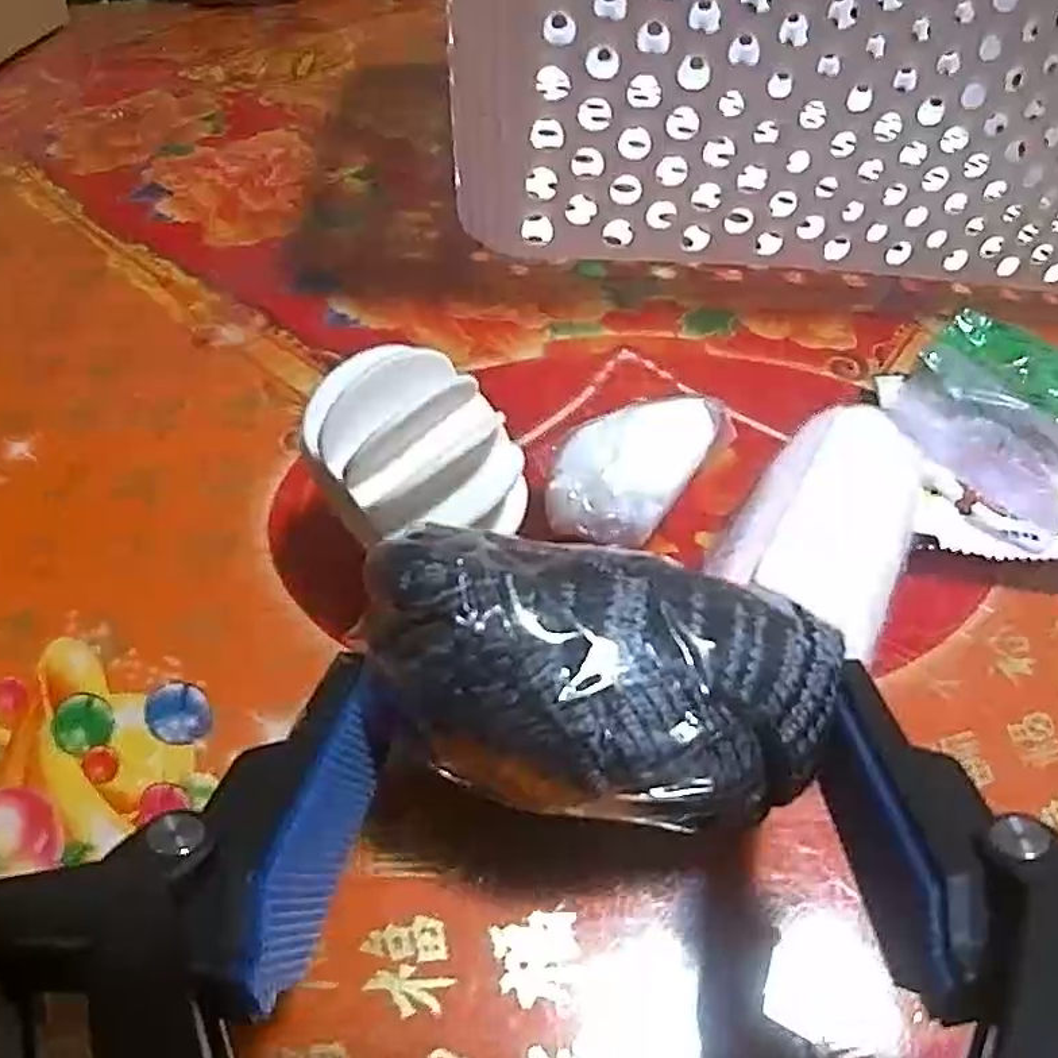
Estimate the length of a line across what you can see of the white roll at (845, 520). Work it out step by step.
Real size ≈ 3.3 cm
Edge pixels: (764, 474), (906, 556)
Size in the image = sqrt((906 - 764)^2 + (556 - 474)^2) = 164 px
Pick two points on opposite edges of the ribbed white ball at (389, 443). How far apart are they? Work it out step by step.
Real size ≈ 3.5 cm
Edge pixels: (303, 451), (507, 434)
Size in the image = sqrt((507 - 303)^2 + (451 - 434)^2) = 205 px
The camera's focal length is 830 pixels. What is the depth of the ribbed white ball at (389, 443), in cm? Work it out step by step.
Depth = focal length * real size / size in the image = 830 * 3.5 / 205 = 14.2 cm
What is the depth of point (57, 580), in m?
0.150
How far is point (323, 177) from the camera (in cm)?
28.7
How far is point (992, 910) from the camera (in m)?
0.065
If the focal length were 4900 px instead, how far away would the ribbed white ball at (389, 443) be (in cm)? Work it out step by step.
Depth = focal length * real size / size in the image = 4900 * 3.5 / 205 = 83.7 cm
